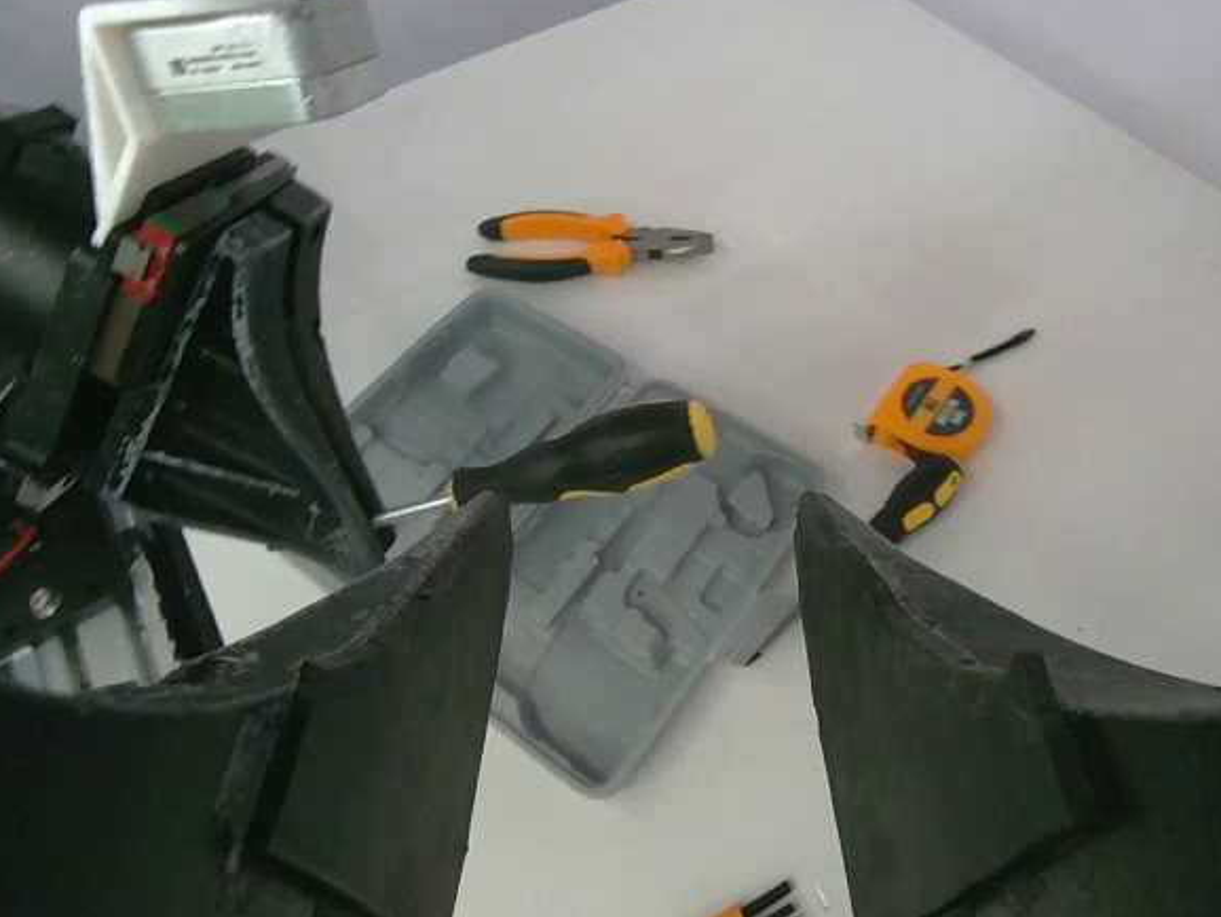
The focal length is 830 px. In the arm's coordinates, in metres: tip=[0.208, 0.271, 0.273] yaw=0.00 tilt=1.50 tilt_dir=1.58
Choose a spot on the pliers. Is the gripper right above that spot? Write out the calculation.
Pliers: pixel (615, 241)
Going straight down, the gripper lands at: (681, 794)
Error right in the picture ≈ -0.037 m
Error up in the picture ≈ 0.333 m
Picture right, in the arm's axes = (cos(yaw), sin(yaw)) = (cos(0.00), sin(0.00)) = (1.000, 0.000)
Picture up, in the arm's axes = (-sin(yaw), cos(yaw)) = (0.000, 1.000)
Move = error right * picture right + error up * picture up = -0.037 * (1.000, 0.000) + 0.333 * (0.000, 1.000) = (-0.037, 0.333) m
Goal = tip + move = (0.208, 0.271) + (-0.037, 0.333) = (0.171, 0.604) m
Distance to move = sqrt((-0.037)^2 + 0.333^2) = 0.335 m
Lined up (within 0.02 m)? 0.335 >= 0.02, so no
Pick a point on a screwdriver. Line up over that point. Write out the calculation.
Screwdriver: pixel (628, 448)
Going straight down, the gripper lands at: (681, 794)
Error right in the picture ≈ -0.010 m
Error up in the picture ≈ 0.057 m
Picture right, in the arm's axes = (cos(yaw), sin(yaw)) = (cos(0.00), sin(0.00)) = (1.000, 0.000)
Picture up, in the arm's axes = (-sin(yaw), cos(yaw)) = (0.000, 1.000)
Move = error right * picture right + error up * picture up = -0.010 * (1.000, 0.000) + 0.057 * (0.000, 1.000) = (-0.010, 0.057) m
Goal = tip + move = (0.208, 0.271) + (-0.010, 0.057) = (0.198, 0.328) m
Distance to move = sqrt((-0.010)^2 + 0.057^2) = 0.058 m
Already lined up (within 0.02 m)? 0.058 >= 0.02, so no
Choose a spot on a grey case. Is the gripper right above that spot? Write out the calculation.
Grey case: pixel (647, 586)
Going straight down, the gripper lands at: (681, 794)
Error right in the picture ≈ -0.015 m
Error up in the picture ≈ 0.095 m
Picture right, in the arm's axes = (cos(yaw), sin(yaw)) = (cos(0.00), sin(0.00)) = (1.000, 0.000)
Picture up, in the arm's axes = (-sin(yaw), cos(yaw)) = (0.000, 1.000)
Move = error right * picture right + error up * picture up = -0.015 * (1.000, 0.000) + 0.095 * (0.000, 1.000) = (-0.015, 0.095) m
Goal = tip + move = (0.208, 0.271) + (-0.015, 0.095) = (0.193, 0.366) m
Distance to move = sqrt((-0.015)^2 + 0.095^2) = 0.096 m
Lined up (within 0.02 m)? 0.096 >= 0.02, so no
